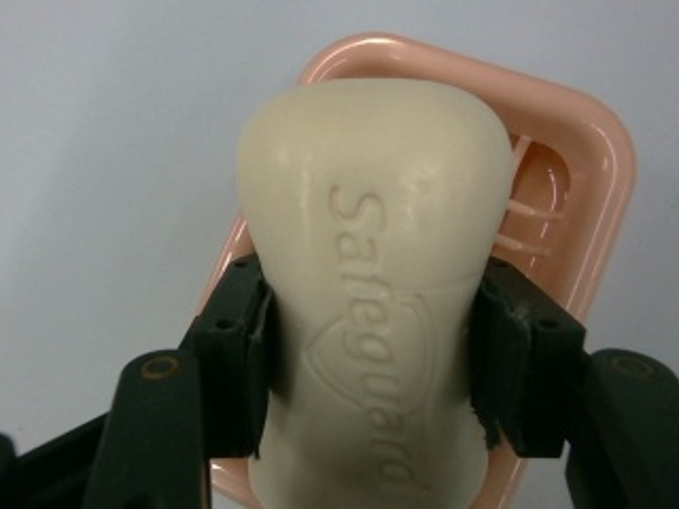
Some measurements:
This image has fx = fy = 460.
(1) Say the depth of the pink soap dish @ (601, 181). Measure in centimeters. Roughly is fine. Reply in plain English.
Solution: From the viewpoint of this photo, the pink soap dish @ (601, 181) is 11 centimeters away.
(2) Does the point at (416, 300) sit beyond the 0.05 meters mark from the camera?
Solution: yes
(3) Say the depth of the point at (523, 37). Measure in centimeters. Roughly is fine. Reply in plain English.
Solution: Relative to the camera, the point at (523, 37) sits at a depth of 14 centimeters.
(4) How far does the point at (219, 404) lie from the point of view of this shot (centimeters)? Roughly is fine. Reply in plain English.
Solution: The depth of the point at (219, 404) is 7 centimeters.
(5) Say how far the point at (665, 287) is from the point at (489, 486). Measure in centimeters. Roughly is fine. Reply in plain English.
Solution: From the point at (665, 287) to the point at (489, 486) it is 8 centimeters.
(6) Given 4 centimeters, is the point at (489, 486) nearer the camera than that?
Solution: no
